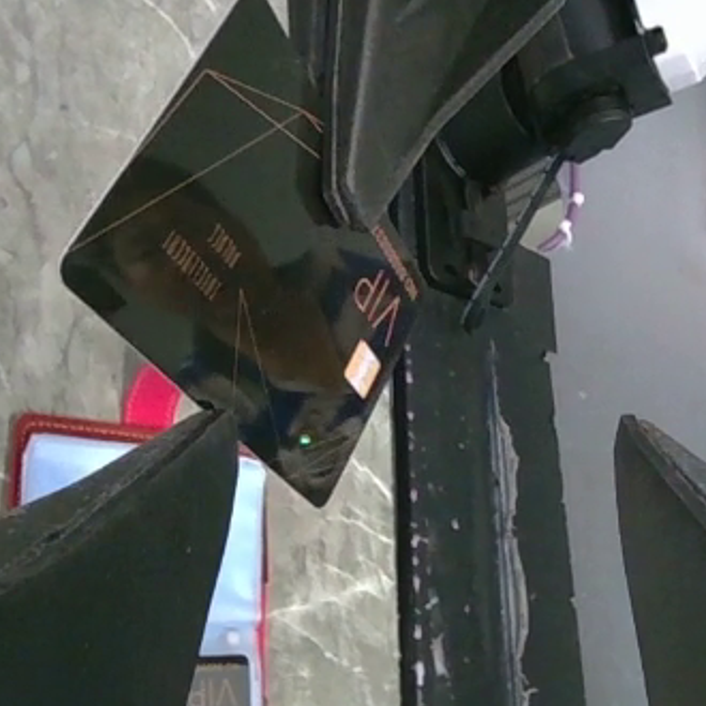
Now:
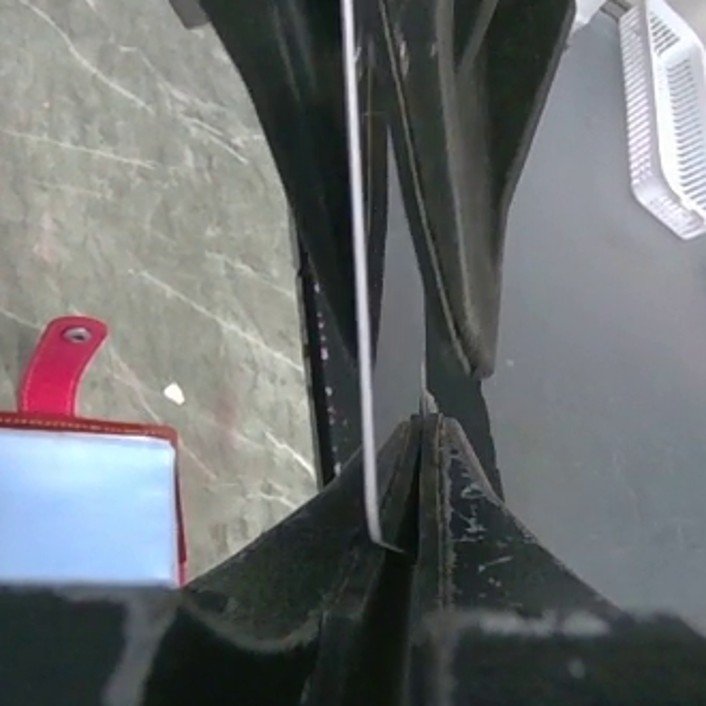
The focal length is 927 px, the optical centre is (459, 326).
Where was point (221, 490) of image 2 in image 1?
[303, 512]
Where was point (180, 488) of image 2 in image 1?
[267, 508]
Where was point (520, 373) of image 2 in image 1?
[591, 405]
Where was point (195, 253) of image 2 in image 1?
hidden
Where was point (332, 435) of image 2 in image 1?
[410, 461]
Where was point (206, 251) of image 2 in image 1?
hidden
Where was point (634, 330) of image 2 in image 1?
[701, 366]
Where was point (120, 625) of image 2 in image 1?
on the gripper
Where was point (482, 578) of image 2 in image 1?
on the gripper
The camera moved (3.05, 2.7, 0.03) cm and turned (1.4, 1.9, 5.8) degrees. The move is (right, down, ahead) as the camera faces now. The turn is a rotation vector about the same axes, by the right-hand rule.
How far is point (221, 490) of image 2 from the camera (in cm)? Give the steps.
Same point in image 1: (303, 512)
Lens distortion: small
Without the rotation = (303, 512) rotated by (-1.4, -1.9, -5.8) degrees = (291, 553)
Parallax in x = 291 - 221 = 70 px
Pixels from centre = 291 - 459 = -168 px
Depth = (focal length * move right - pixels from centre * move ahead) / parallax = (927 * 3.05 - (-168) * 0.03) / 70 = (2827.35 - (-5.04)) / 70 = 2832.39 / 70 = 40.5 cm
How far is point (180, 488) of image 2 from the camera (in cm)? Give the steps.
Same point in image 1: (267, 508)
Lens distortion: small
Without the rotation = (267, 508) rotated by (-1.4, -1.9, -5.8) degrees = (254, 553)
Parallax in x = 254 - 180 = 74 px
Pixels from centre = 254 - 459 = -205 px
Depth = (focal length * move right - pixels from centre * move ahead) / parallax = (927 * 3.05 - (-205) * 0.03) / 74 = (2827.35 - (-6.15)) / 74 = 2833.5 / 74 = 38.3 cm
